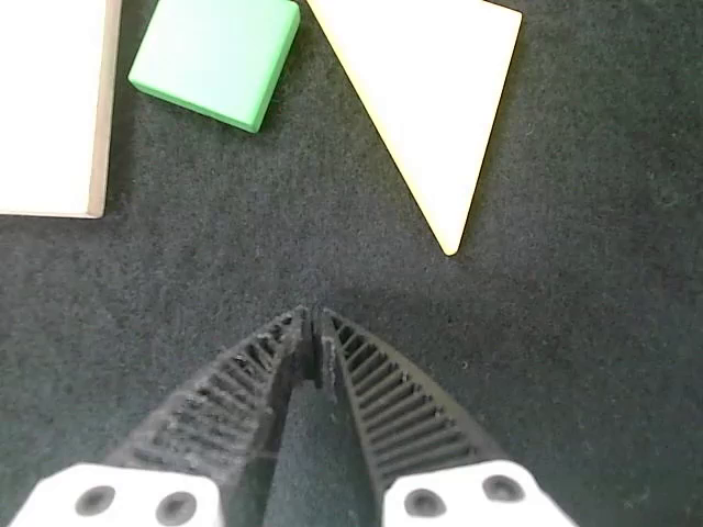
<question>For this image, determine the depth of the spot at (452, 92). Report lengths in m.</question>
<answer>0.139 meters</answer>
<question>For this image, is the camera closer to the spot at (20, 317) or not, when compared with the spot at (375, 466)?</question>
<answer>no</answer>
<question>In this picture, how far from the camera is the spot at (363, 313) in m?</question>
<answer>0.136 meters</answer>
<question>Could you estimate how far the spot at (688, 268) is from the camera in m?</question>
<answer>0.139 meters</answer>
